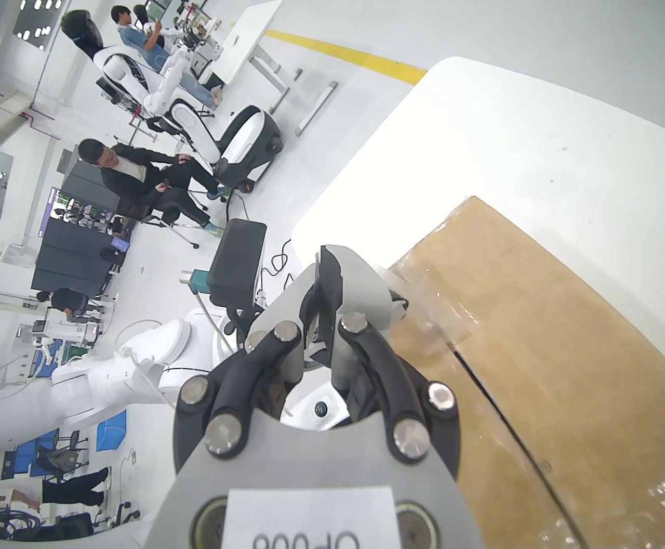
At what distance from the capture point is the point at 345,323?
85 millimetres

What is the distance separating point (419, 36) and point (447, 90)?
1440mm

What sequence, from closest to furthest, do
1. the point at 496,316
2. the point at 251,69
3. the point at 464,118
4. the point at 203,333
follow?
the point at 496,316
the point at 203,333
the point at 464,118
the point at 251,69

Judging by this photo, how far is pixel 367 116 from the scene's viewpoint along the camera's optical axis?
154.0 centimetres

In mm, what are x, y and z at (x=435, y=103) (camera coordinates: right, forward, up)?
(243, 522, 352)

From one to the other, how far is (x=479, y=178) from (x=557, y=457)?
395 mm

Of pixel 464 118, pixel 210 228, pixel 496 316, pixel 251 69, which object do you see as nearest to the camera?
pixel 496 316

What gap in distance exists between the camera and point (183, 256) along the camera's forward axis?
2801 mm

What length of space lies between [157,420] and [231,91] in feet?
13.290

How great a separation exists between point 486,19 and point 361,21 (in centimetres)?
110.6

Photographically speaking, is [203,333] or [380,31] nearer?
[203,333]

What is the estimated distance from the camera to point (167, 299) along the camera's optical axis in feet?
9.137

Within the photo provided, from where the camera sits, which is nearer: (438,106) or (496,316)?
(496,316)

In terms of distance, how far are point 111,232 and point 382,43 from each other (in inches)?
208.71

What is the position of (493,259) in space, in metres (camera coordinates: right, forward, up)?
(0.165, 0.235, 0.005)

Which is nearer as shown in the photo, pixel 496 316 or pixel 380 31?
pixel 496 316

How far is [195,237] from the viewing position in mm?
2662

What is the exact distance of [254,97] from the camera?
2708 millimetres

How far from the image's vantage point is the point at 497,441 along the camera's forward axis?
0.192 metres

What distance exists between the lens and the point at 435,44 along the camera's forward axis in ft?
4.417

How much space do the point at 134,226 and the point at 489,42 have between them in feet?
18.785

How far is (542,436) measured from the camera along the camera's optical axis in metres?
0.176

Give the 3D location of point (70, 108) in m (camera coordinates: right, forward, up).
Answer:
(-5.482, 4.867, 3.387)
